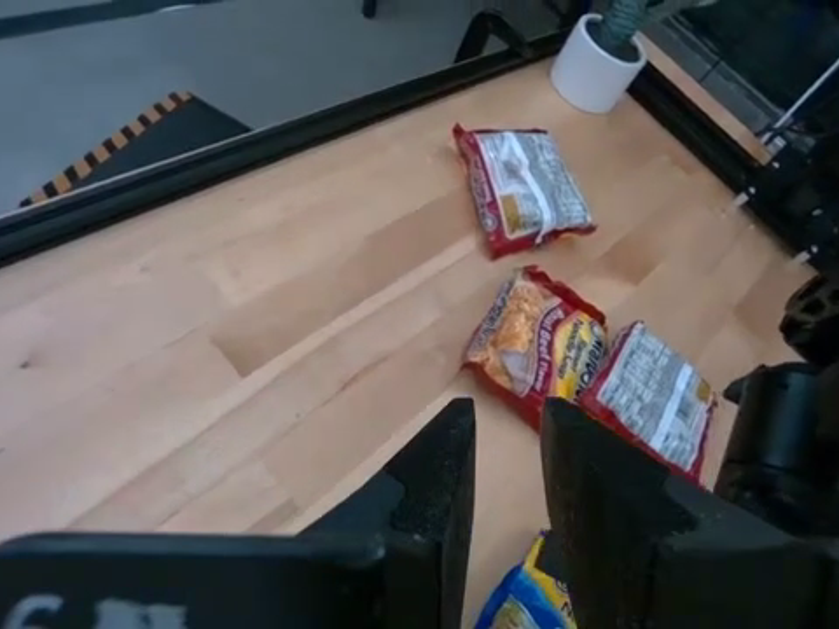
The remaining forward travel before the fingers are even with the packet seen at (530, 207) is 43 centimetres.
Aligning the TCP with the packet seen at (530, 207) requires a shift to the right.
